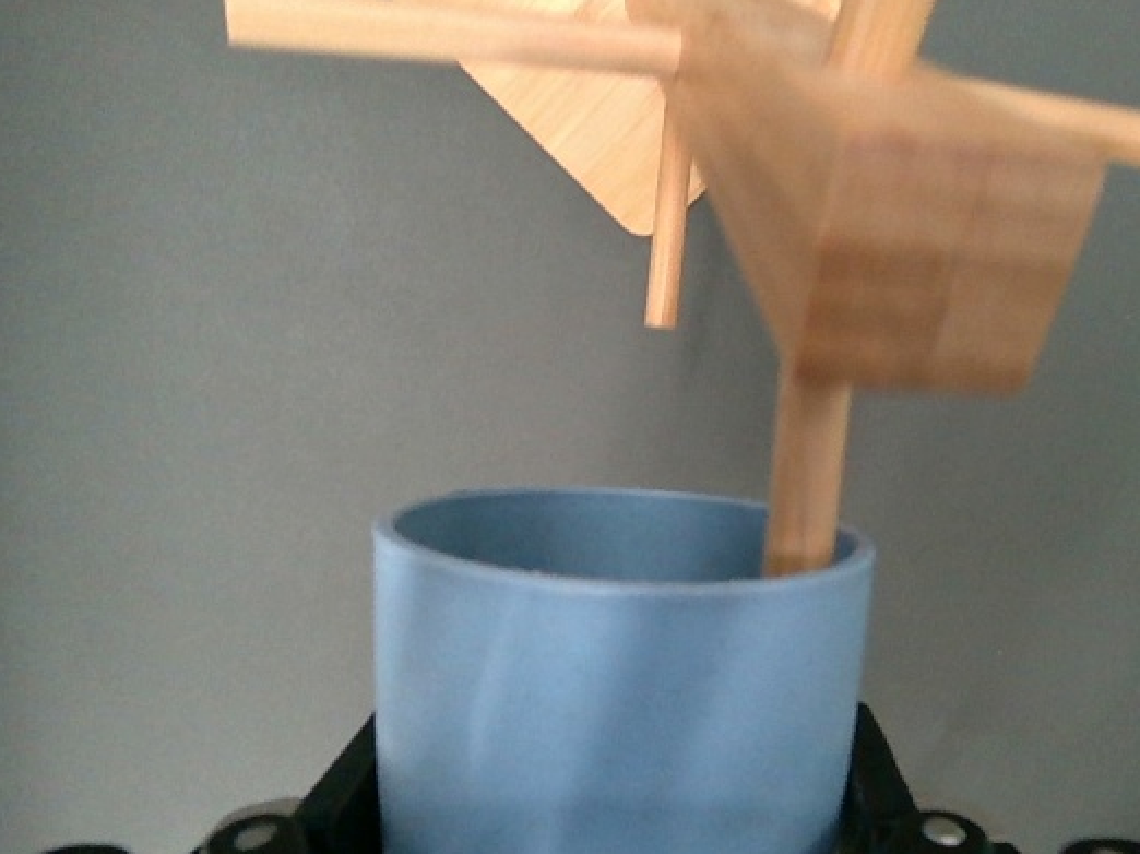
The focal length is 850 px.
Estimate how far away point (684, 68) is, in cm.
16.6
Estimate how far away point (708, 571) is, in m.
0.17
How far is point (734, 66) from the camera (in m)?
0.12
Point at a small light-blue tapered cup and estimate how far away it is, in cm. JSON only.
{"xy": [619, 706], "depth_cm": 9.4}
